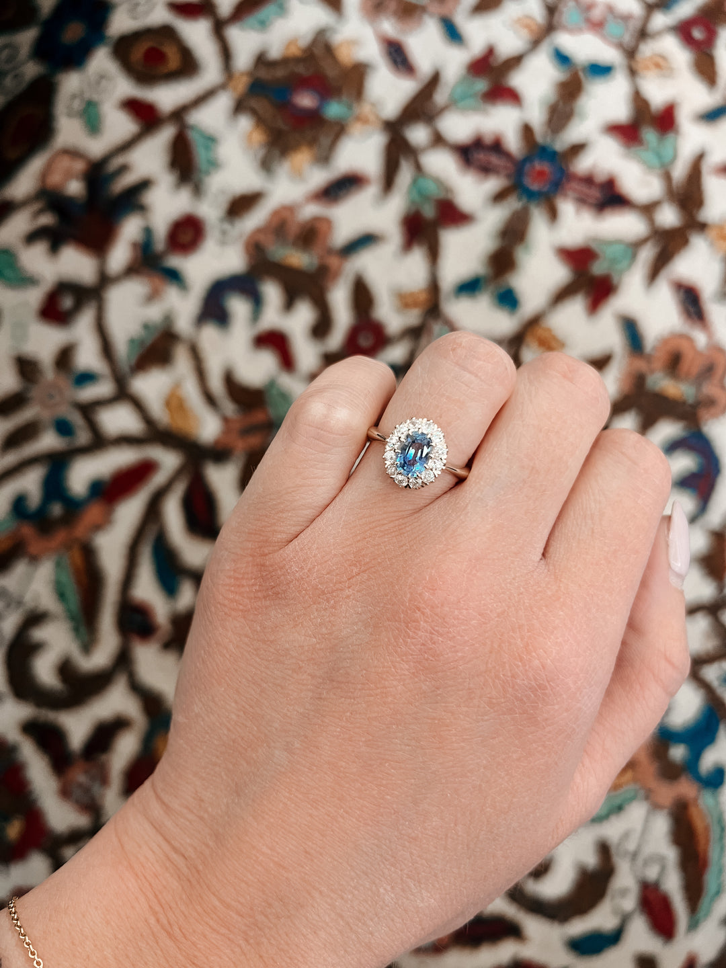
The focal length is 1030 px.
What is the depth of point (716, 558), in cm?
23.3
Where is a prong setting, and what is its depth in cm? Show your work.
Pixel: (415, 453)
Opposite edges: (404, 487), (426, 419)
Size in the image = sqrt((426 - 404)^2 + (487 - 419)^2) = 71 px
Actual size ≈ 1.1 cm
Depth = focal length * actual size / size in the image = 1030 * 1.1 / 71 = 16.0 cm
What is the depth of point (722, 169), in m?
0.246
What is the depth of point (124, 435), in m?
0.243
